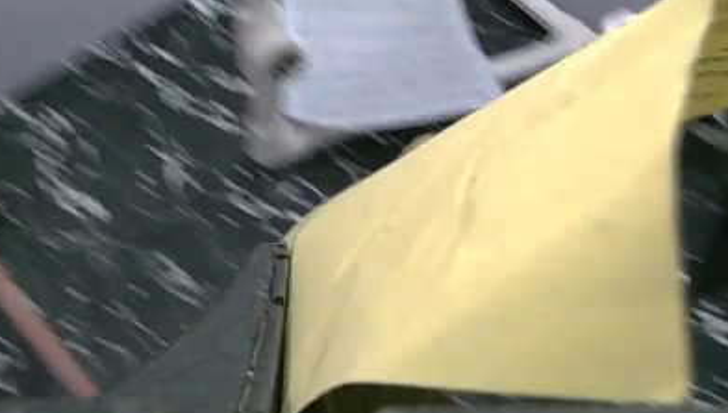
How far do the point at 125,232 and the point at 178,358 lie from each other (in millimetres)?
623

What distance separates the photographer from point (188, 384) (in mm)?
82

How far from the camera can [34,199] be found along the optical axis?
2.298 ft

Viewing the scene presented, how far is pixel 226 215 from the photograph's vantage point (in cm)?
70.6

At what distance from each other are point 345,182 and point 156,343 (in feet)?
0.751

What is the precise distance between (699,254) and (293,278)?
0.407 meters

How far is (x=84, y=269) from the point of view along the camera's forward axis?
2.152ft

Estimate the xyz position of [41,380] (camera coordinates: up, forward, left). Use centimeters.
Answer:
(-13.0, 58.7, 24.2)

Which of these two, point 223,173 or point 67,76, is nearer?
point 223,173

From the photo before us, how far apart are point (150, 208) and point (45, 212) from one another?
3.70 inches

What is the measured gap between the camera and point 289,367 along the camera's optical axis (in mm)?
92

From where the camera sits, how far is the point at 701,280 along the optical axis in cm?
47.9

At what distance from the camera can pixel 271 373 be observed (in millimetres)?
88

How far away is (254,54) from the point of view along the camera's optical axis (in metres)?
0.619

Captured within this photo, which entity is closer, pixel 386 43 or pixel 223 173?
pixel 223 173

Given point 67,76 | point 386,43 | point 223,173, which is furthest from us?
point 386,43

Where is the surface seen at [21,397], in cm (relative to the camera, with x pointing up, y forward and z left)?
(-14.1, 57.9, 25.4)

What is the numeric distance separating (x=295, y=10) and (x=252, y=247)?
13.57 inches

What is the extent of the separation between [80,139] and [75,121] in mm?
27

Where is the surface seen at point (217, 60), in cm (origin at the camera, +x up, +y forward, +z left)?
(15.7, 84.3, 15.8)

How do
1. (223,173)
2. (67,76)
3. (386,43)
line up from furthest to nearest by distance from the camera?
(386,43) > (67,76) > (223,173)

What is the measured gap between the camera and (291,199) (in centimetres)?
72.2
